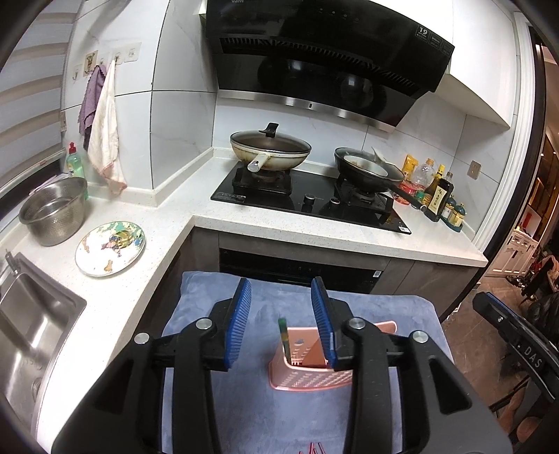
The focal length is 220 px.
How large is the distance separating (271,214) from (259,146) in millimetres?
247

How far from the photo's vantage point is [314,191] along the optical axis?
2.878 ft

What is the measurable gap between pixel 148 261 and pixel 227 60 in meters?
0.82

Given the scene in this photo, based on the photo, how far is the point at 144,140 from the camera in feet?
1.60

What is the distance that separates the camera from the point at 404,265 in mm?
704

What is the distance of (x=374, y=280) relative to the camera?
0.75m

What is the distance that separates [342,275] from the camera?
2.399ft

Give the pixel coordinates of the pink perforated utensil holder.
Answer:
[311,367]

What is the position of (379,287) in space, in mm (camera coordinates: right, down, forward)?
(402, 244, 775)

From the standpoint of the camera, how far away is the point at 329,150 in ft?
3.46

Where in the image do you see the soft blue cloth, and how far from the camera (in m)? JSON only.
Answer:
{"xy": [273, 304], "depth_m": 0.462}

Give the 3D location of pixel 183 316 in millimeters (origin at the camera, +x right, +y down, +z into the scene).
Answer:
(-202, 187, 389)

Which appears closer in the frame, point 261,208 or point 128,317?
point 128,317

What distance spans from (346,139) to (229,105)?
24.65 inches

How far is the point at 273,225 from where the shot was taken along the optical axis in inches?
24.72

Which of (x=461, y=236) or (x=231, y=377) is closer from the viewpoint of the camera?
(x=231, y=377)

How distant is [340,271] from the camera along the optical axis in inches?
28.34

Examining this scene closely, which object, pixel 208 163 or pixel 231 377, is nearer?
pixel 231 377

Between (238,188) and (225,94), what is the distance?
1.672 ft

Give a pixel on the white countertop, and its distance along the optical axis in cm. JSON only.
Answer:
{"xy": [147, 279], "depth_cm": 37.6}

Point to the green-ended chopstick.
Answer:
(284, 337)
